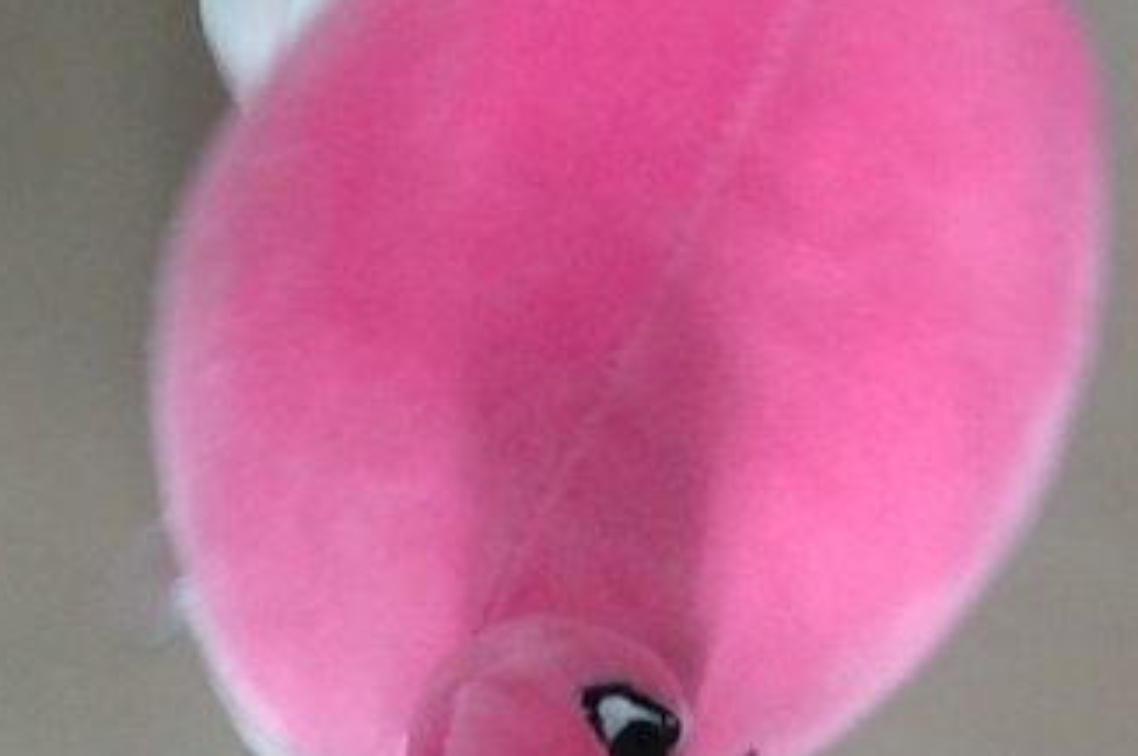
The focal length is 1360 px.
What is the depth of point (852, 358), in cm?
17.8
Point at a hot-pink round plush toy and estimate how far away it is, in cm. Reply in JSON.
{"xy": [632, 281], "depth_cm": 17.8}
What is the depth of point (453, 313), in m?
0.180
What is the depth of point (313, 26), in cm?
20.0
